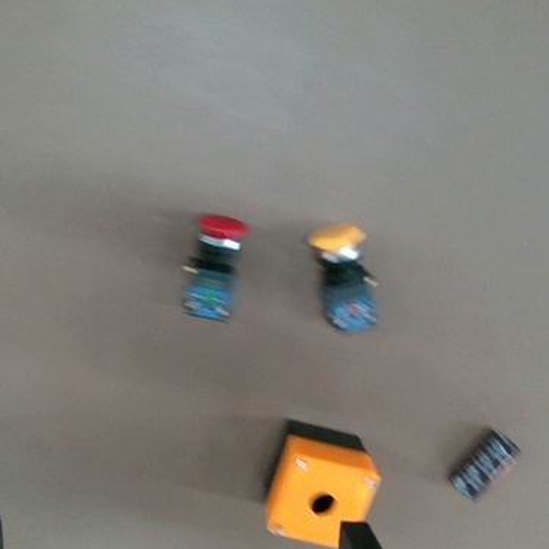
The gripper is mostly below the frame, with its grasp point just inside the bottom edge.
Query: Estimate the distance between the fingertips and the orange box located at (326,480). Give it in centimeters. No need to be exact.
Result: 33 cm.
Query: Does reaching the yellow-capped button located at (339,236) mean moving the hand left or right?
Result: Right.
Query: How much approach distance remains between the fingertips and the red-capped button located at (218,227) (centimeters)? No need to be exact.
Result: 28 cm.
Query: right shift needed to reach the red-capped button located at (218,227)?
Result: Yes.
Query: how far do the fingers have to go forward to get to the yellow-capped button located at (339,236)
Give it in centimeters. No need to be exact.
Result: 29 cm.
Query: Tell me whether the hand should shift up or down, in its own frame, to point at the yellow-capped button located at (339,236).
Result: Up.
